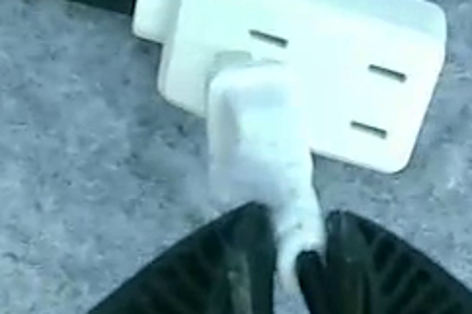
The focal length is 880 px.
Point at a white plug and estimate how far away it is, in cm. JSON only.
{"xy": [359, 45], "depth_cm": 15.8}
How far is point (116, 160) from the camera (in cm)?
18.6
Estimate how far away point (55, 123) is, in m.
0.18
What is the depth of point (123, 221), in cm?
19.1
